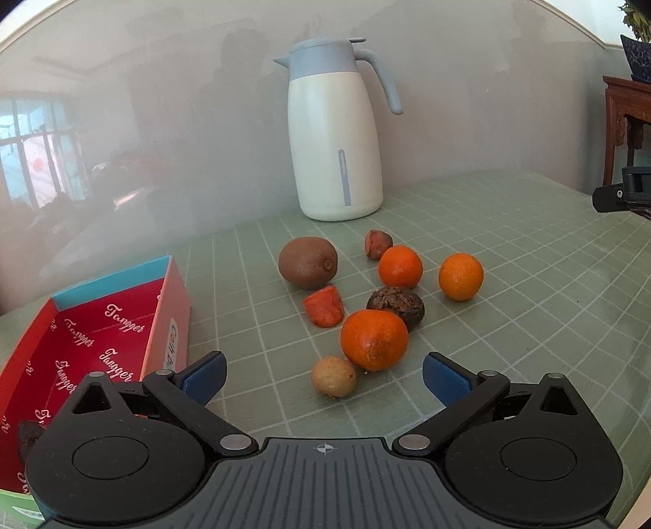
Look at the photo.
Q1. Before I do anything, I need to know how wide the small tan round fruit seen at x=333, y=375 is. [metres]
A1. 0.027 meters wide.

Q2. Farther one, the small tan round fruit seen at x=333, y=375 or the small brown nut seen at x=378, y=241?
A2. The farther one is the small brown nut.

